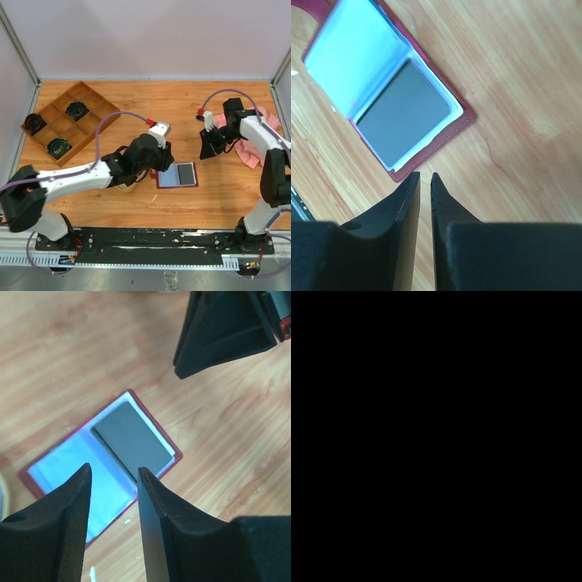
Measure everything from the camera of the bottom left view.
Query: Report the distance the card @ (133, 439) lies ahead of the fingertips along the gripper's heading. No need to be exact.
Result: It's 11 cm.
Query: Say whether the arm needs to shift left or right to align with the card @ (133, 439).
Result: For the card @ (133, 439), it's right.
